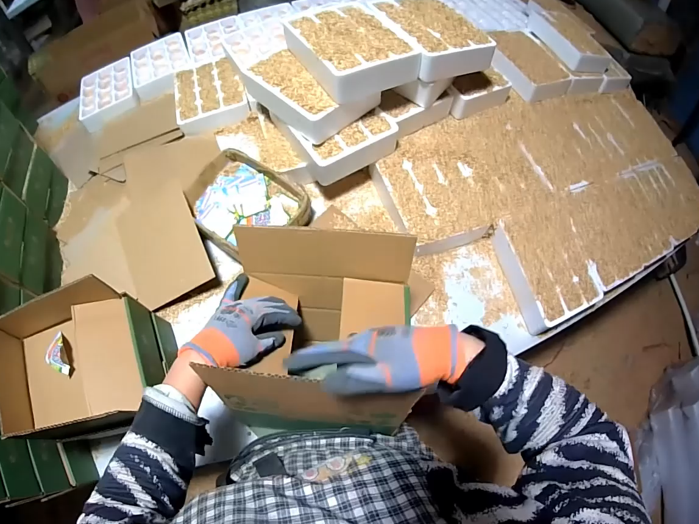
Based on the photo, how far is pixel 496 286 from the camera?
745 mm

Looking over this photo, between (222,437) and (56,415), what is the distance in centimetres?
30.6

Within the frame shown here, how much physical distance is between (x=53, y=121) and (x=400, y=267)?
120.4 centimetres

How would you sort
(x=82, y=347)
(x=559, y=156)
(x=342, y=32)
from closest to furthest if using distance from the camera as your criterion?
(x=82, y=347) → (x=342, y=32) → (x=559, y=156)

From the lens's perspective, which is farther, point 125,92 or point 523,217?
point 125,92

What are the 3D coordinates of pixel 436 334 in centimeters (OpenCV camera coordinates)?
(8.5, 6.9, 35.1)

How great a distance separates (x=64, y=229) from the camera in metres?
0.709

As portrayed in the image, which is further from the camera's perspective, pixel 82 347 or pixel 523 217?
pixel 523 217

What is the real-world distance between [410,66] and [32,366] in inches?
34.21

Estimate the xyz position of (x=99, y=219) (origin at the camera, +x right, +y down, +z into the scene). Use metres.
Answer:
(-0.561, -0.100, 0.707)

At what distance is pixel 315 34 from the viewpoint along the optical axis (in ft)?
2.031

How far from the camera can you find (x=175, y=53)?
3.035 feet

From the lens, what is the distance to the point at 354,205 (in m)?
0.797

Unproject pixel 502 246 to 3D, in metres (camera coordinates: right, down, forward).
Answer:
(0.314, -0.032, 0.719)

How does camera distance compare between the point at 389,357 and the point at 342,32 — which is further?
the point at 342,32

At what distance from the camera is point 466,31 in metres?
0.635

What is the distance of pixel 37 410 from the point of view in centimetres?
41.3

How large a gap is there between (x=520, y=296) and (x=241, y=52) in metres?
0.875

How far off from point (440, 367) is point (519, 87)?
2.742 feet

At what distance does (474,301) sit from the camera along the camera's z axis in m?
0.731

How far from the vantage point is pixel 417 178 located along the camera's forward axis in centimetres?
75.0

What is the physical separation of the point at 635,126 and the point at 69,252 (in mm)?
1677

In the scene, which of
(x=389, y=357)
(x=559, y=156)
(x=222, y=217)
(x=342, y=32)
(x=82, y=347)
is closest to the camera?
(x=389, y=357)
